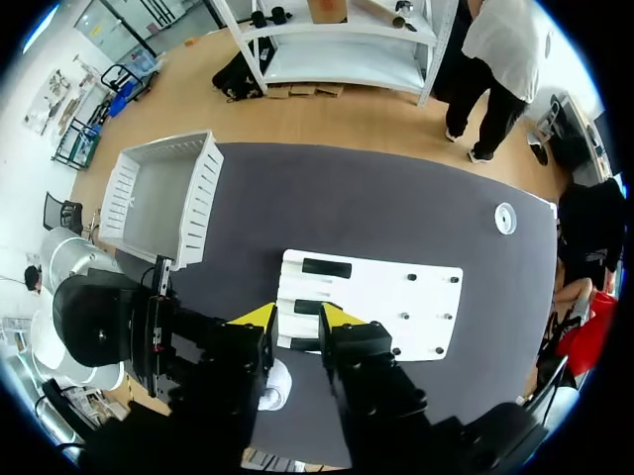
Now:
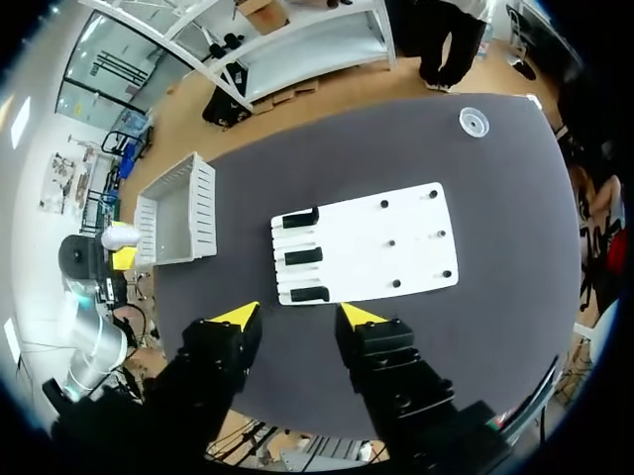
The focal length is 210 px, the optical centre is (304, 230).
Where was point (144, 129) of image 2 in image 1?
[149, 72]
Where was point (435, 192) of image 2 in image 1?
[456, 279]
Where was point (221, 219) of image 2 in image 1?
[216, 223]
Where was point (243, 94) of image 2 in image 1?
[262, 72]
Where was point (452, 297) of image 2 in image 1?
[437, 369]
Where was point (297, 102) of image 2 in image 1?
[314, 101]
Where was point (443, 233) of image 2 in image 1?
[450, 316]
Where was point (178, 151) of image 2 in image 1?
[176, 108]
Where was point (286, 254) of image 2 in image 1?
[297, 301]
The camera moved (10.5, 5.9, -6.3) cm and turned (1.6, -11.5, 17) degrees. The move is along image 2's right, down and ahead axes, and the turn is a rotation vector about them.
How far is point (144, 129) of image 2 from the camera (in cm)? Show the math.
In image 1: (149, 72)
Lens distortion: too large to triangulate
Estimated depth ≈ 210.5 cm
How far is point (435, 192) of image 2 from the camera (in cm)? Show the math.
In image 1: (456, 279)
Lens distortion: too large to triangulate
Estimated depth ≈ 27.4 cm
